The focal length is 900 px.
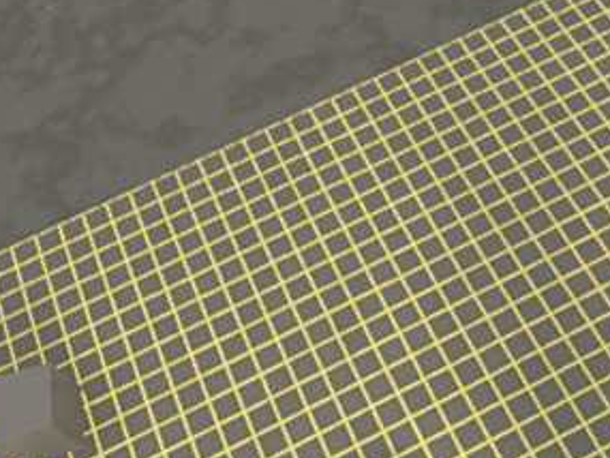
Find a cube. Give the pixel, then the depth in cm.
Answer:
(33, 414), 44.2 cm

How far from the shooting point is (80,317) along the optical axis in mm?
503

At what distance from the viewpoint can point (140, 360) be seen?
48.1 centimetres

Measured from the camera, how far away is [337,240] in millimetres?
487

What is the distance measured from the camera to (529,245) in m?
0.457

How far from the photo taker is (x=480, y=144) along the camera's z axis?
49.5 cm

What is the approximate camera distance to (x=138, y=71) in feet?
5.850

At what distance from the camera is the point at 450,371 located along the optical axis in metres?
0.434

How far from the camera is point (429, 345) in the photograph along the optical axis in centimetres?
44.3
